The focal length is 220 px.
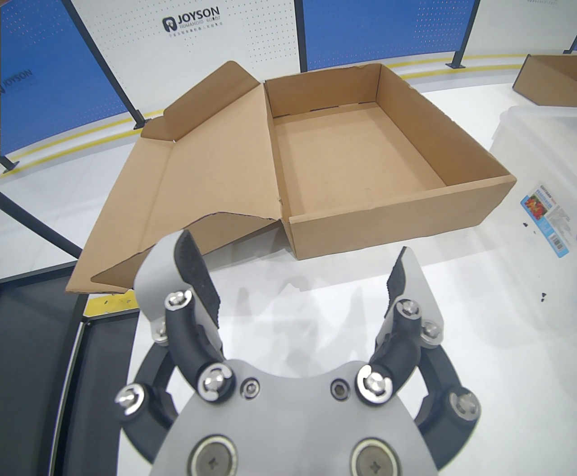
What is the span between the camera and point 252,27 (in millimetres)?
1403

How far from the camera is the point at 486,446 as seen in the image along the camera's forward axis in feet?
0.449

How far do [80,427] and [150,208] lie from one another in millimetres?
539

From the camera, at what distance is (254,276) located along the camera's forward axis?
0.796 feet

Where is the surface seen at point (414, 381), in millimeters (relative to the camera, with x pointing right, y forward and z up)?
(108, 169, -116)

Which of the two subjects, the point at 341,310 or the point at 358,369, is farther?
the point at 341,310

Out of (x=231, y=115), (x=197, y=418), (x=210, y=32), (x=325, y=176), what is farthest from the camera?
(x=210, y=32)

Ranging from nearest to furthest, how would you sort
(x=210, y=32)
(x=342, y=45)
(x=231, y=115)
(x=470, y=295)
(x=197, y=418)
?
1. (x=197, y=418)
2. (x=470, y=295)
3. (x=231, y=115)
4. (x=210, y=32)
5. (x=342, y=45)

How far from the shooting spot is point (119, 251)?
0.281 meters

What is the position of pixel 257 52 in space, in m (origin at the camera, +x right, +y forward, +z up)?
(-0.185, 1.533, 1.373)

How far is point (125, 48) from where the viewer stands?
1.338 meters

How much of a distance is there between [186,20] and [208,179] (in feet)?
5.836

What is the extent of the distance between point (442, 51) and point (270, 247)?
2.437 metres

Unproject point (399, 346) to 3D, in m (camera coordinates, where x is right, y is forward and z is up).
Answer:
(0.039, 0.070, -0.036)

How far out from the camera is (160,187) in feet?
1.159

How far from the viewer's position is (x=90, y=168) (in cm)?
145.3

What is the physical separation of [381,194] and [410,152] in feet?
0.329

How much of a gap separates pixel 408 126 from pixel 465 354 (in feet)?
1.013

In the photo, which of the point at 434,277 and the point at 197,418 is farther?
the point at 434,277

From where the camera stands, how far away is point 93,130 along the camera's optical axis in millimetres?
1812

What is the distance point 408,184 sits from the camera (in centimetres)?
27.8

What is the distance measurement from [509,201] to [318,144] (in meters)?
0.253

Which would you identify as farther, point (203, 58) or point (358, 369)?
point (203, 58)
